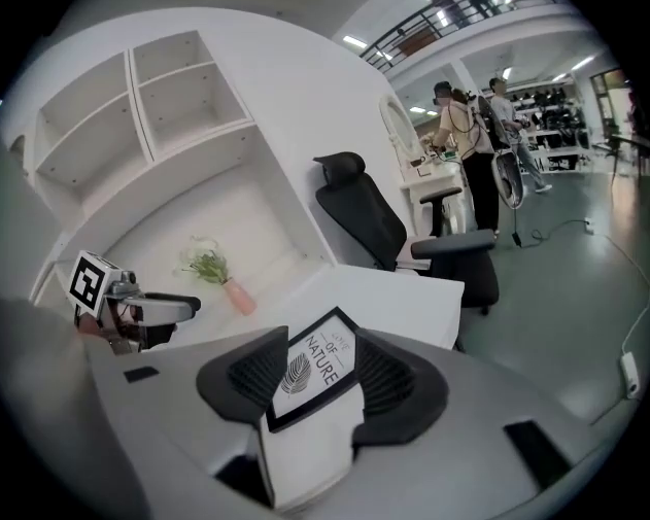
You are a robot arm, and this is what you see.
**Find which of the spot at (x=261, y=163) and the spot at (x=224, y=300) lies farther from the camera.**
The spot at (x=224, y=300).

**i need the depth for the spot at (x=261, y=217)**
Roughly 23.7 inches.

**Please identify which of the spot at (x=293, y=158) and the spot at (x=206, y=206) is nearest the camera.**
The spot at (x=206, y=206).

**For this image, determine the depth of the spot at (x=259, y=254).**
Roughly 23.9 inches.

